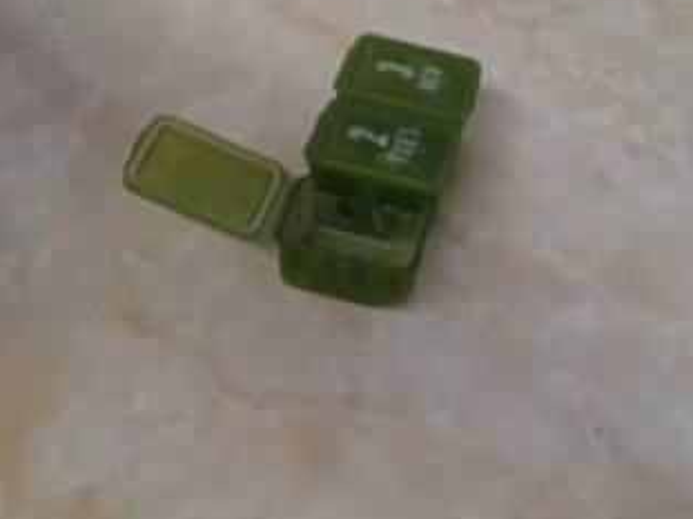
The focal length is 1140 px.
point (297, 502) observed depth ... 281 mm
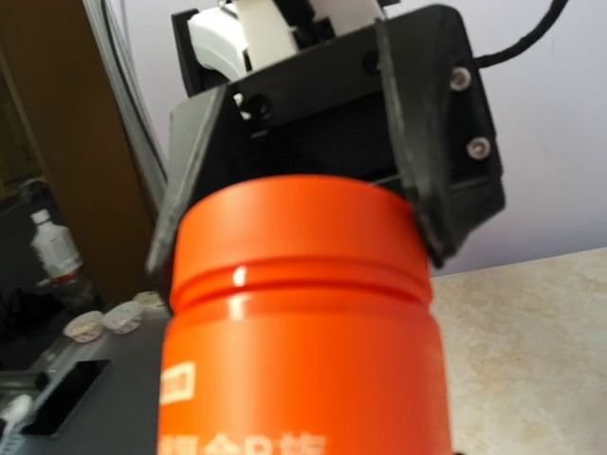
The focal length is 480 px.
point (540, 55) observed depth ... 593 mm
